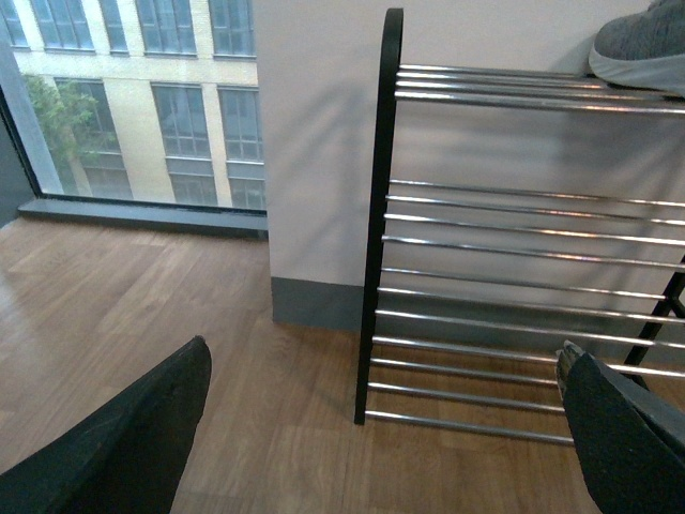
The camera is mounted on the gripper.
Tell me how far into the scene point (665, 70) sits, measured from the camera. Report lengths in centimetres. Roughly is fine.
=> ~41 centimetres
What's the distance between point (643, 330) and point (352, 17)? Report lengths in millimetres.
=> ~675 millimetres
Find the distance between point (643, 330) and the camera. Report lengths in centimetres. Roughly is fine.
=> ~71 centimetres
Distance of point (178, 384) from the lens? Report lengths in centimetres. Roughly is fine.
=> ~8 centimetres
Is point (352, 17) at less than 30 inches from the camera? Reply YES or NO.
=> YES
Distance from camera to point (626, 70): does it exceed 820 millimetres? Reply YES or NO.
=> NO
